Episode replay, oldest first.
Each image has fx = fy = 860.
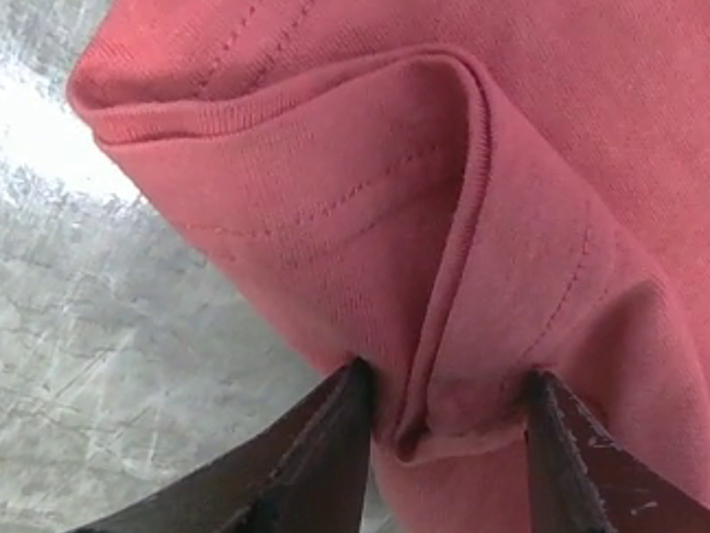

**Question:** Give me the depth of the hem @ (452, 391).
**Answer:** around 15.3 cm

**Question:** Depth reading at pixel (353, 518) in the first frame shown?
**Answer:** around 13.2 cm

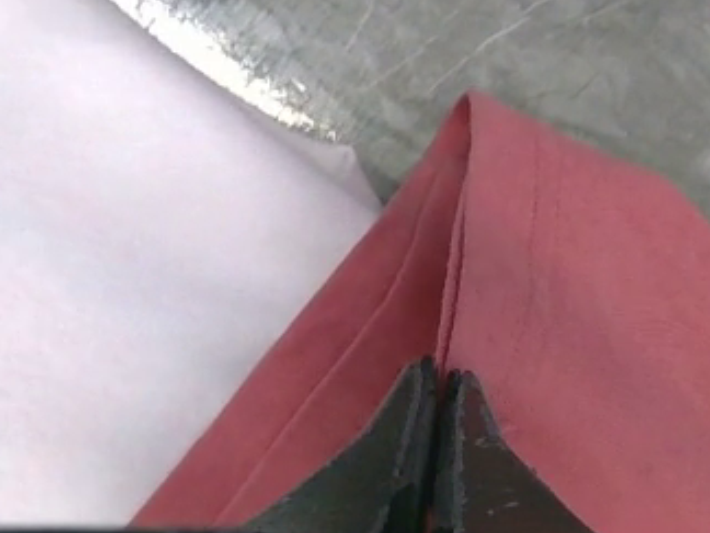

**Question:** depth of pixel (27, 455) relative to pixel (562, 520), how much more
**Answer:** around 11.4 cm

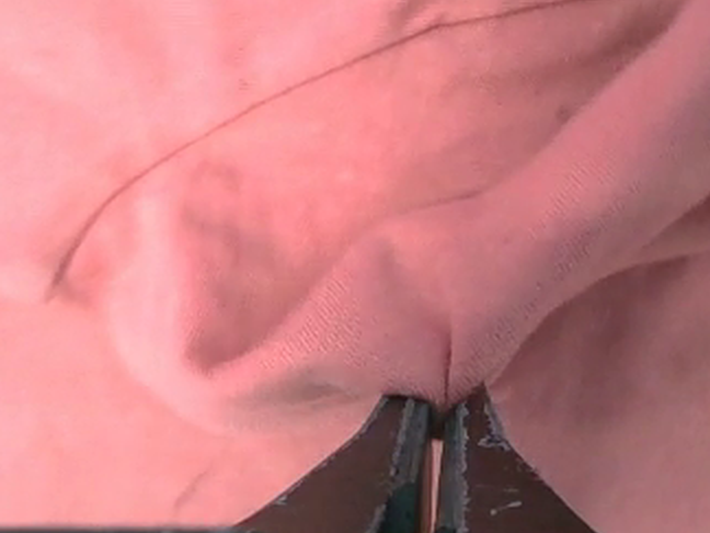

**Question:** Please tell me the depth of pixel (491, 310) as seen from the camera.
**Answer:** around 14.4 cm

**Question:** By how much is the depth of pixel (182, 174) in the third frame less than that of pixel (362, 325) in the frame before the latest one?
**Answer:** 2.8 cm

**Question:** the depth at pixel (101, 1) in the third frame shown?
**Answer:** around 16.3 cm

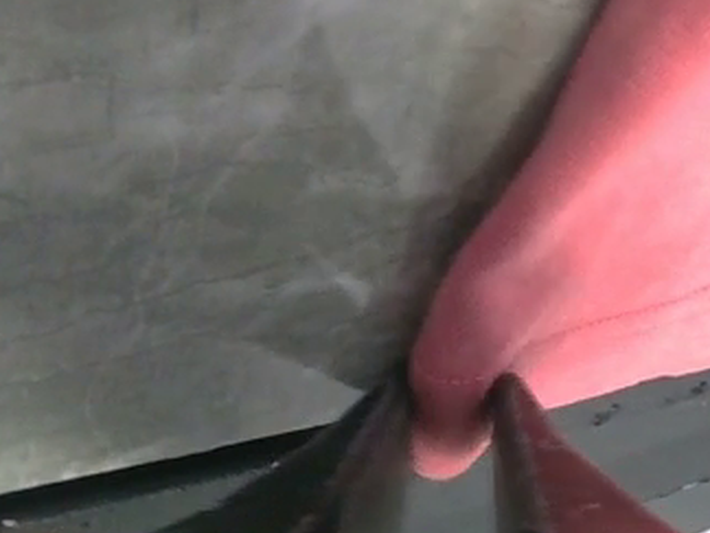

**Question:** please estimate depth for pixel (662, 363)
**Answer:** around 17.6 cm

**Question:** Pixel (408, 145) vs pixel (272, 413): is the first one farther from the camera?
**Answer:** no

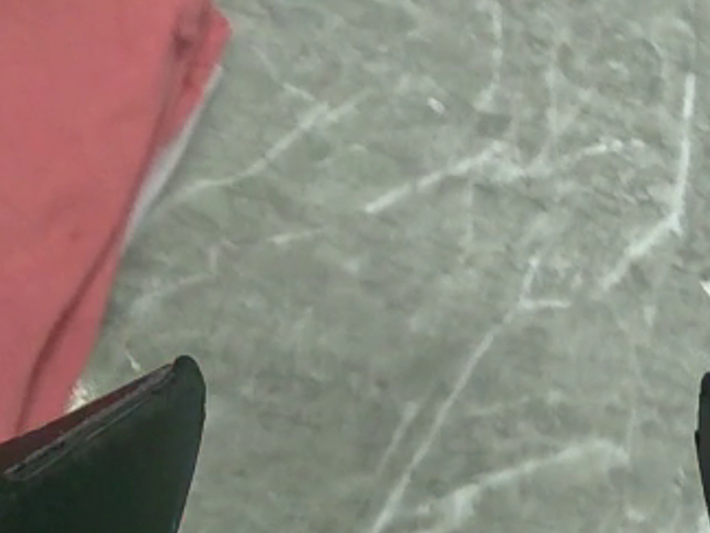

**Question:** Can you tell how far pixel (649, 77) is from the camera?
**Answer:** around 45.9 cm

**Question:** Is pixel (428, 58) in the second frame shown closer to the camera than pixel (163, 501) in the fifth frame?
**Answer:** no

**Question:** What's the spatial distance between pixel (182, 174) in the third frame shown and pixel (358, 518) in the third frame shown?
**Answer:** around 10.0 cm

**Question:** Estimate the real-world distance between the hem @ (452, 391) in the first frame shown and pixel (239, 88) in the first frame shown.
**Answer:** around 6.3 cm

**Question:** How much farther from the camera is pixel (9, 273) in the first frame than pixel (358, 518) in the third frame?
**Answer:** 6.3 cm

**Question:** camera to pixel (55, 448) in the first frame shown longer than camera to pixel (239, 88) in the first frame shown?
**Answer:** yes

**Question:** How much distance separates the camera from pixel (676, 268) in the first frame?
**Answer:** around 15.2 cm

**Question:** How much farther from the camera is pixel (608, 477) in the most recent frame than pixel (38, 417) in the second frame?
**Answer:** 19.0 cm

